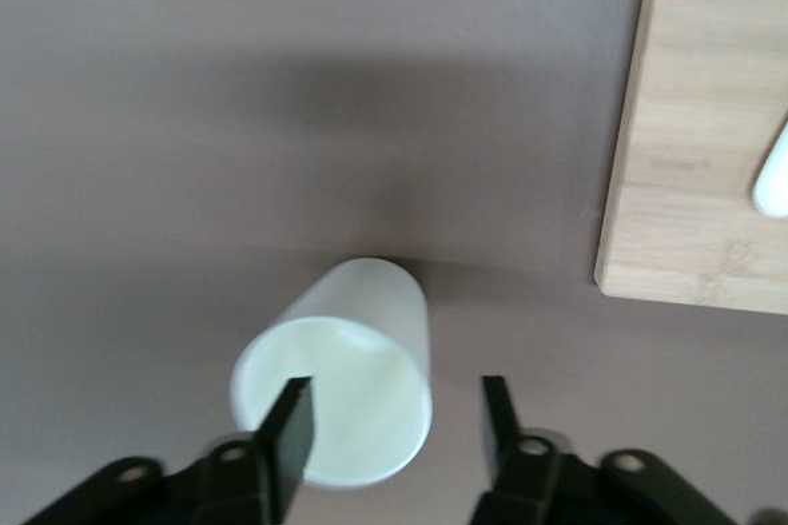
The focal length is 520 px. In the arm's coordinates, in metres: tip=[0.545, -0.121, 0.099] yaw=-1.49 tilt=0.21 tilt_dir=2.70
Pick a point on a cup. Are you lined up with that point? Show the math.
Cup: pixel (341, 385)
Where the gripper would land: (410, 343)
Gap right in the picture: about -0.038 m
Gap up in the picture: about -0.043 m
Picture right, in the arm's axes = (cos(yaw), sin(yaw)) = (cos(-1.49), sin(-1.49)) = (0.081, -0.997)
Picture up, in the arm's axes = (-sin(yaw), cos(yaw)) = (0.997, 0.081)
Move = gap right * picture right + gap up * picture up = -0.038 * (0.081, -0.997) + (-0.043) * (0.997, 0.081) = (-0.046, 0.034) m
Goal = tip + move = (0.545, -0.121) + (-0.046, 0.034) = (0.499, -0.087) m
Length of the move = sqrt((-0.046)^2 + 0.034^2) = 0.057 m
Lined up (within 0.02 m)? 0.057 >= 0.02, so no
